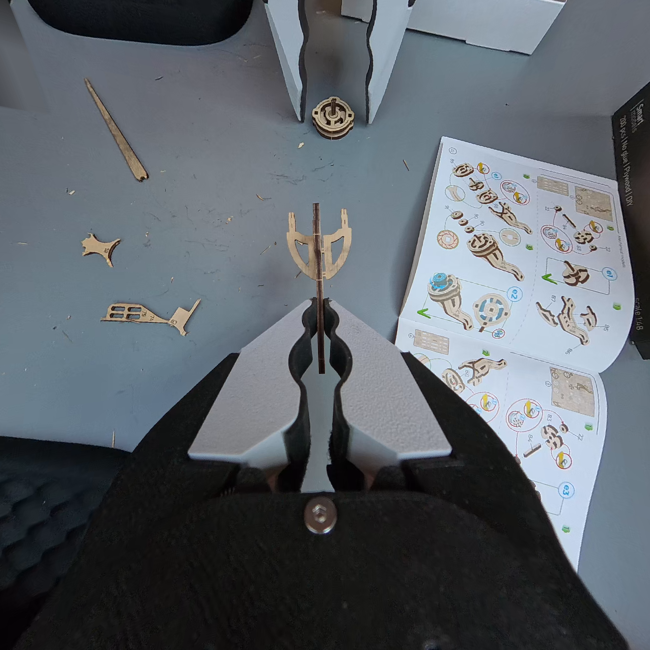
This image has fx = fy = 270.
- Assess if the surface at [562, 405] is at a larger distance from the camera than the surface at [84, 134]. Yes or no?
- no
- From the viewpoint of this shot, is the surface at [329, 511] under 0.1 m away? Yes or no?
- yes
- Out of the surface at [32, 205] and the surface at [322, 308], which one is the farther away? Reply in plain English.
- Between the surface at [32, 205] and the surface at [322, 308], the greater distance from the camera belongs to the surface at [32, 205].
- I need to know if the surface at [623, 362] is closer than 0.3 m to the camera. Yes or no?
- yes
- What is the depth value of the surface at [621, 431]? I need it in m. Reply in plain English.
- In camera coordinates, the surface at [621, 431] has a depth of 0.181 m.
- need distance the surface at [84, 134] to the surface at [562, 405]
I need it in m. Reply in plain English.
- The Euclidean distance from the surface at [84, 134] to the surface at [562, 405] measures 0.398 m.
